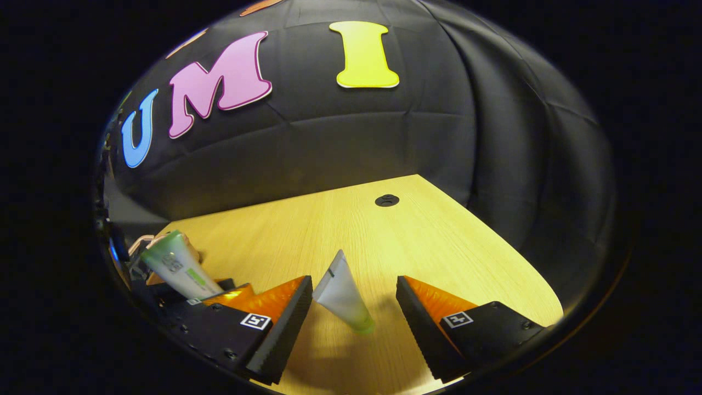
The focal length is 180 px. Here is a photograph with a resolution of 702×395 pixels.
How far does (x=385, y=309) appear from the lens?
0.158 metres

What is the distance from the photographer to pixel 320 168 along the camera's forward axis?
451 millimetres

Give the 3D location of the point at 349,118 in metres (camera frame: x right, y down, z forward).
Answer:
(-0.005, -0.231, 0.379)

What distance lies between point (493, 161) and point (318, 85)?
56.1 centimetres

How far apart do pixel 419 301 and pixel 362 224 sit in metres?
0.234

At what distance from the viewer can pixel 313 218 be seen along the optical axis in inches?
14.83

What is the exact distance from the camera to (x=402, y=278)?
0.135 meters

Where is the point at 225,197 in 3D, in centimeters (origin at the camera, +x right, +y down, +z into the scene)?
(-39.7, -2.1, 44.4)

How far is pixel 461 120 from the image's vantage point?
0.409 metres

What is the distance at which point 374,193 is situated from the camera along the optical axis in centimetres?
43.8

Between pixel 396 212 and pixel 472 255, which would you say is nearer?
pixel 472 255

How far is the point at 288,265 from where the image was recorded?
24.9cm

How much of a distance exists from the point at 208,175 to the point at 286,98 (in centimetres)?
33.2

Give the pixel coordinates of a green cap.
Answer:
[363,325]

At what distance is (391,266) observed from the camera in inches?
8.54

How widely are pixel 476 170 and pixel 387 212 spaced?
0.413 m

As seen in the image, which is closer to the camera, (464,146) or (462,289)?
(462,289)

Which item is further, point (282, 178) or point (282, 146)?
point (282, 178)
